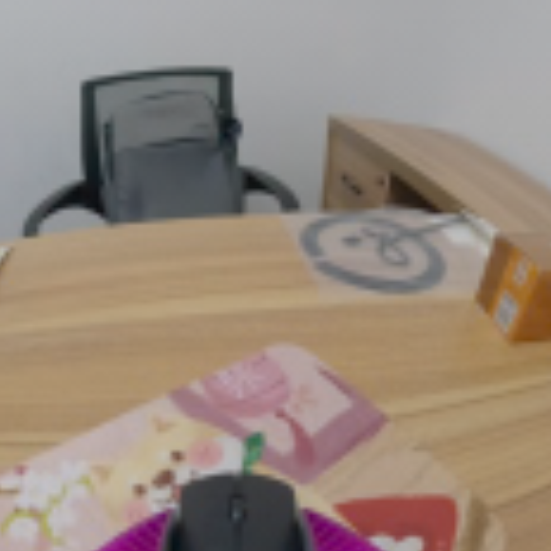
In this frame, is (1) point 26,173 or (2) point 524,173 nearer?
(2) point 524,173

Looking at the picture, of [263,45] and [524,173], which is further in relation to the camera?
[263,45]

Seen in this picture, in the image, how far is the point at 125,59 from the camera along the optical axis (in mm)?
1243

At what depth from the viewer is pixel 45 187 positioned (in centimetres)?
140.1

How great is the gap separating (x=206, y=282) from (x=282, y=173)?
50.27 inches

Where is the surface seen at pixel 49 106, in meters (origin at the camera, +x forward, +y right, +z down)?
(1.254, -0.780, -0.656)

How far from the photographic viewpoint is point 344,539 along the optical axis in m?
0.117

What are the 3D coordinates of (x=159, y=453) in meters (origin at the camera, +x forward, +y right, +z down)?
(0.209, -0.064, 0.097)

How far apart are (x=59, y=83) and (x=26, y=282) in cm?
123.4

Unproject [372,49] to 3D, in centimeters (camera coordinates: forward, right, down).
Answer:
(137.1, 37.4, -87.2)

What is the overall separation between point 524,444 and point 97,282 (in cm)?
37.5

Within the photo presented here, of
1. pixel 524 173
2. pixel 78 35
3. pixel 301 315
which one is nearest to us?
pixel 301 315

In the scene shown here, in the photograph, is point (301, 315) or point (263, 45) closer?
point (301, 315)

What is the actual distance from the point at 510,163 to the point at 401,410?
112.2cm

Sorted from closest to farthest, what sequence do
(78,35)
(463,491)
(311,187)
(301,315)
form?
(463,491) → (301,315) → (78,35) → (311,187)

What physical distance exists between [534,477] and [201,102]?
105.7 cm

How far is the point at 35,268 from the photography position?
0.377 m

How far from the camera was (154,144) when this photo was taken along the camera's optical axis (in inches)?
37.94

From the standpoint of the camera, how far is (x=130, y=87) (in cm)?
101.7

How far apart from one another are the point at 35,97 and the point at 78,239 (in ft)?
3.906

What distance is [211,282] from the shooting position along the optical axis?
365mm

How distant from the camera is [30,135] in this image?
4.218ft

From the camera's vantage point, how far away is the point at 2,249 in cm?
40.6
